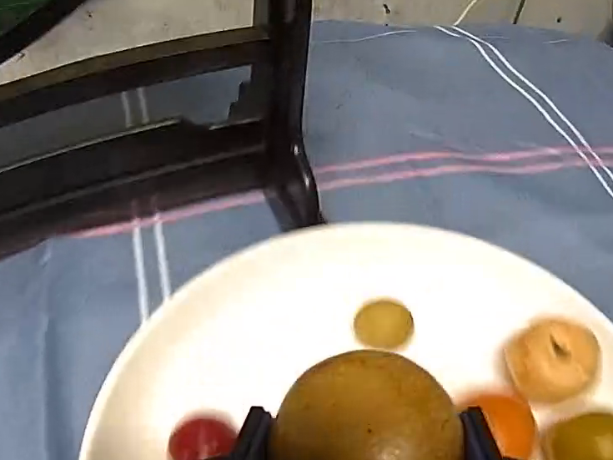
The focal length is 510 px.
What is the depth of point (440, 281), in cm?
25.3
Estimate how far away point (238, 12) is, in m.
0.814
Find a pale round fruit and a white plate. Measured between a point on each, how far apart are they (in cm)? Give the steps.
Pale round fruit: pixel (364, 437), depth ~ 10.2 cm
White plate: pixel (239, 331), depth ~ 22.6 cm
Difference across the image ~ 5.7 cm
Depth difference = 22.6 - 10.2 = 12.4 cm
Total distance = sqrt(difference across the image**2 + depth difference**2) = sqrt(5.7**2 + 12.4**2) = 13.6 cm
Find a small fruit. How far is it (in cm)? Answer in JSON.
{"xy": [550, 357], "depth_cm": 22.0}
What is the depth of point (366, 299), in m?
0.247
